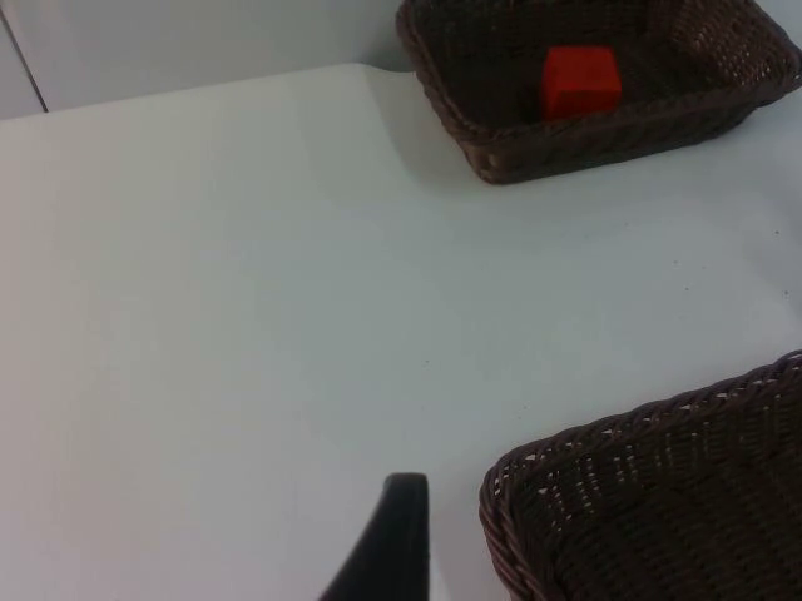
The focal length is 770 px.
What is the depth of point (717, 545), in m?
0.425
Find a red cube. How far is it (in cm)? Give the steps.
Location: (580, 82)
Opposite edges: (541, 83), (620, 83)
Size in pixels = 620 - 541 = 79 px
True size ~ 5.9 cm
Distance = focal length * true size / size in pixels = 770 * 5.9 / 79 = 57.5 cm
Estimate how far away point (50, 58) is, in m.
0.618
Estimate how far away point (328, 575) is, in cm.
42.5
